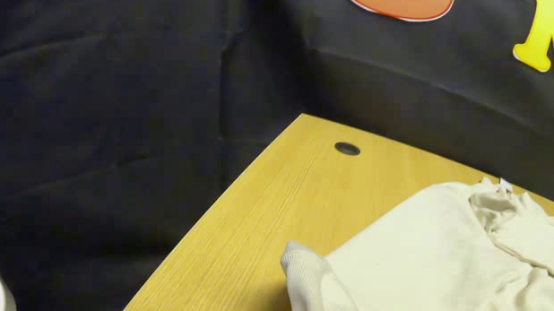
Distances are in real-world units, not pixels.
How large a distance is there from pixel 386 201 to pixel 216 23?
0.577 metres

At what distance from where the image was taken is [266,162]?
1.478 ft

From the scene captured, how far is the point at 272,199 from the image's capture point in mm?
363

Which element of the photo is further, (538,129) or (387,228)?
(538,129)

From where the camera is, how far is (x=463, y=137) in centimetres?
58.3

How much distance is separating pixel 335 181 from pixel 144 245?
0.616 metres

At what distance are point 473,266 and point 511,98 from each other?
0.497 meters

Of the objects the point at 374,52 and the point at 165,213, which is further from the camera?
the point at 165,213

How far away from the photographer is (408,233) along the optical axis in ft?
1.022

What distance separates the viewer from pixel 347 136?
0.608m

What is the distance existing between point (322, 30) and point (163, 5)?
14.10 inches

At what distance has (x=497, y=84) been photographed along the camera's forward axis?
0.498m

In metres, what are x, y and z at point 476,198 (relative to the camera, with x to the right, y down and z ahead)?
(0.313, 0.066, 0.368)

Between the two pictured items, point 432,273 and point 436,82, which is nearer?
point 432,273

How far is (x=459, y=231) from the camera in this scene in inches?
12.29

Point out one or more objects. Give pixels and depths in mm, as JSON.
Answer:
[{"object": "wooden table", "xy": [214, 269], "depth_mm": 248}]

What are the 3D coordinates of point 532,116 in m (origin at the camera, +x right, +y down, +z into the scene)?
(0.595, -0.143, 0.480)

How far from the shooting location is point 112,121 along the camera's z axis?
55.0 cm
